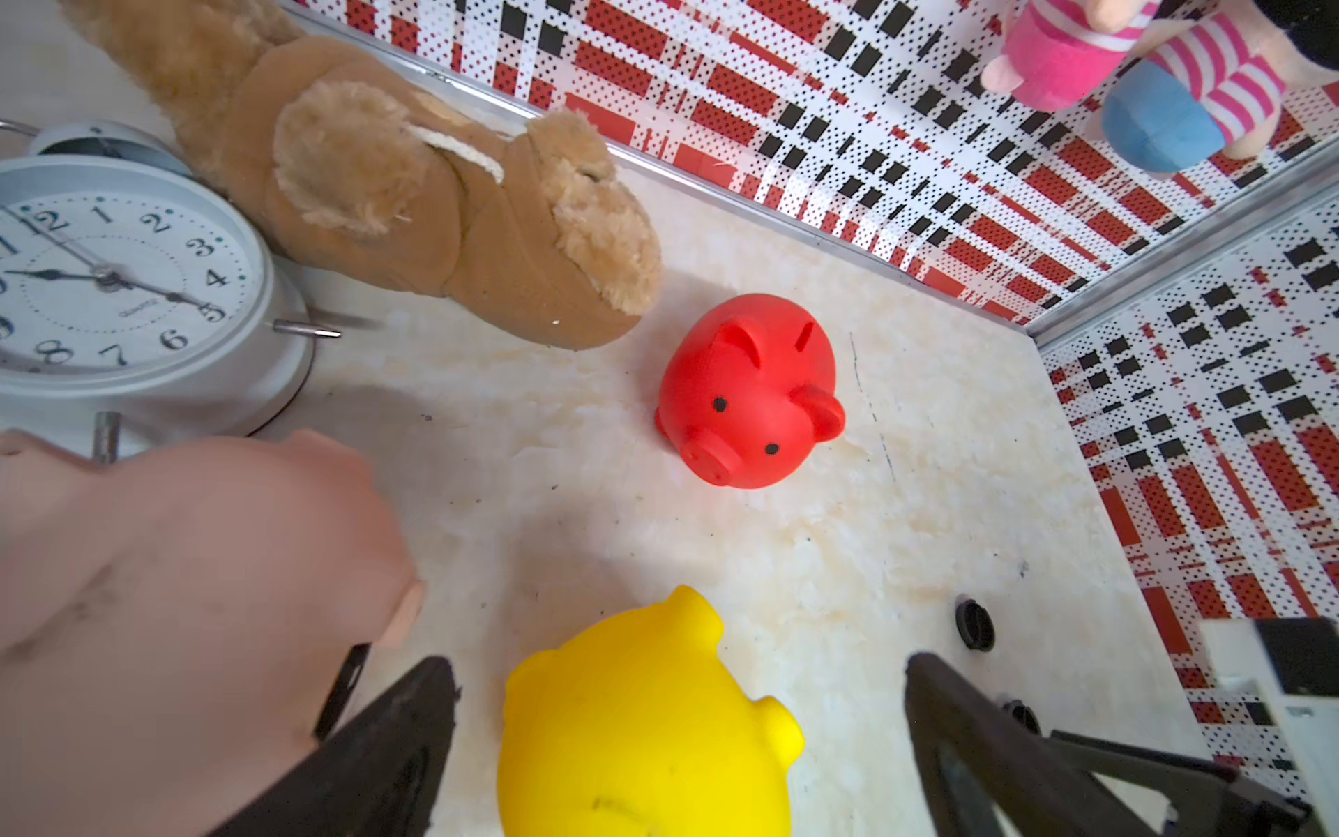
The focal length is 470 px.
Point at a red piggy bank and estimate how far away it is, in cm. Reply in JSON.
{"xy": [746, 411], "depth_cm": 25.0}
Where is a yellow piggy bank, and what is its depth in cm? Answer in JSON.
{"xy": [648, 762], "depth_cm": 14.7}
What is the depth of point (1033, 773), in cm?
6.5
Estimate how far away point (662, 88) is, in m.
0.45
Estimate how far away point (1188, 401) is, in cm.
56.6
